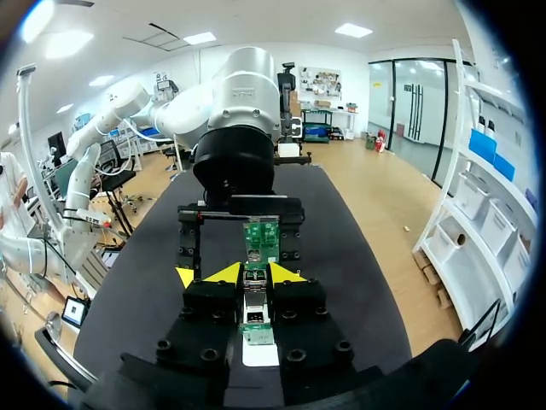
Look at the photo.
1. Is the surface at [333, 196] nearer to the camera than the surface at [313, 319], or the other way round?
the surface at [313, 319]
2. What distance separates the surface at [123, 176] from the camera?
5.4 feet
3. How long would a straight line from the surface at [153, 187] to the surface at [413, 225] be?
11.2 feet
